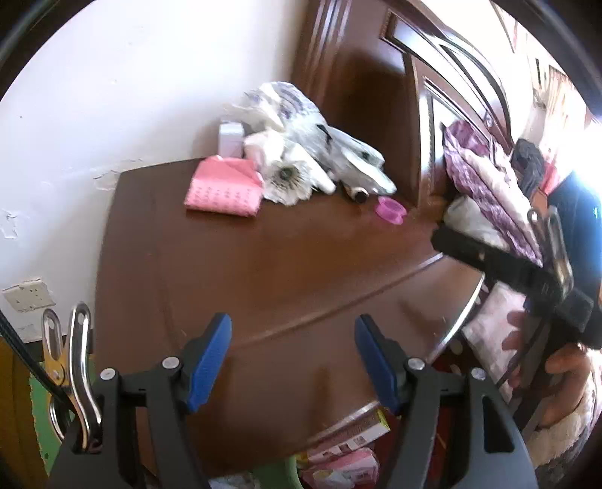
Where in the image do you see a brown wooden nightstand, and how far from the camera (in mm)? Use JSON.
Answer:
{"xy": [263, 271], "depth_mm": 184}

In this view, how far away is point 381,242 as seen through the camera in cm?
25.0

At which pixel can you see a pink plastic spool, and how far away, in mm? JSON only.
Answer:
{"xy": [391, 209], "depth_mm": 306}

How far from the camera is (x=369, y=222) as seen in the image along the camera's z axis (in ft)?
0.901

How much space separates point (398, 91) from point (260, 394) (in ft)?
1.584

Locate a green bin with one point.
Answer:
[291, 473]

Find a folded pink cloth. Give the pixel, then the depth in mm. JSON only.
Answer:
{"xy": [222, 188], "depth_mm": 228}

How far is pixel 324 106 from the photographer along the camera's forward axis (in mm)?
355

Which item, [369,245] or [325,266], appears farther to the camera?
[369,245]

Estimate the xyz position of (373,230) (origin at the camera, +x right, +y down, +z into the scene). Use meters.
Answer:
(0.098, -0.030, 0.264)

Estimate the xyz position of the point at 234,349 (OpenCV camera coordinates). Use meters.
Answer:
(-0.036, 0.058, 0.132)

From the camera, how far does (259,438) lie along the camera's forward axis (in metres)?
0.094

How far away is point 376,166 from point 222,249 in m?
0.287

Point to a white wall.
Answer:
(113, 113)

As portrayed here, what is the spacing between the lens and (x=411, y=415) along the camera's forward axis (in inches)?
1.90

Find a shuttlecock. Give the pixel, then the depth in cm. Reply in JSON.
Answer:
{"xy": [288, 181], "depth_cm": 26.5}

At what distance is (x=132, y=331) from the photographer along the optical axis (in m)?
0.120

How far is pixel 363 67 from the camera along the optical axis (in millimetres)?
320

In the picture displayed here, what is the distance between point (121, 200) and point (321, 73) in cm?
36.0

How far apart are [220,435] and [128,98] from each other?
399 mm

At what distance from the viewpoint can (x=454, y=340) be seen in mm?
303

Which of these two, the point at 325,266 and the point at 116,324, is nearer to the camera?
the point at 116,324

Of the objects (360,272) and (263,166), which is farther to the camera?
(263,166)
